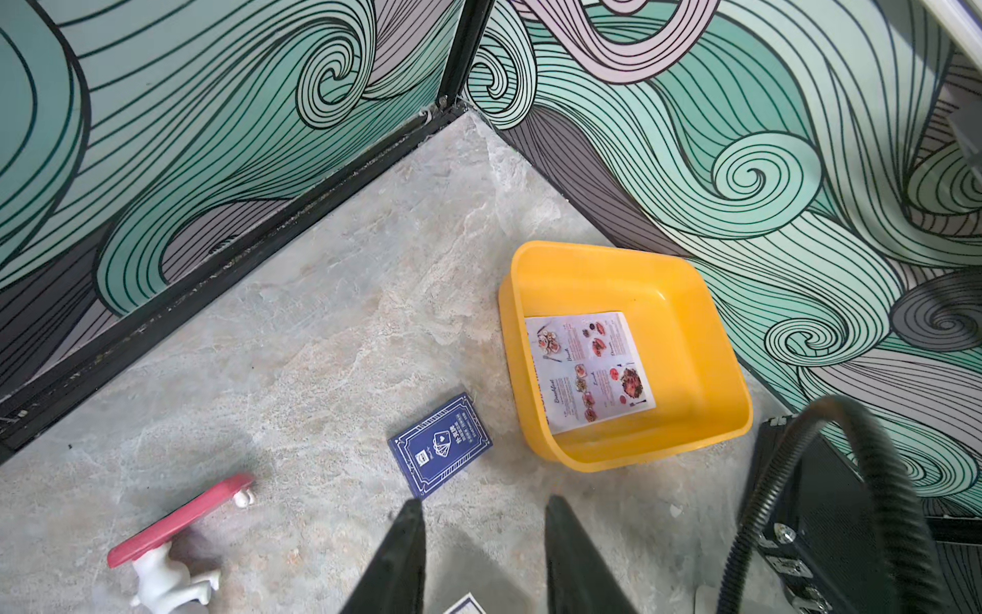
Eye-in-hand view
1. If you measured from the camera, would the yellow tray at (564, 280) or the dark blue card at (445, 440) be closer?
The dark blue card.
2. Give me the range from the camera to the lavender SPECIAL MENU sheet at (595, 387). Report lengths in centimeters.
Approximately 46.4 centimeters.
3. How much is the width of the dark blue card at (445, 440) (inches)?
Approximately 2.3 inches.
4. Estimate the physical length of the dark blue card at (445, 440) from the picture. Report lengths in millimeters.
Approximately 88 millimeters.
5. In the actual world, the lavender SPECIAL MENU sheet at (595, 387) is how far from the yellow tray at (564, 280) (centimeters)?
Approximately 14.6 centimeters.
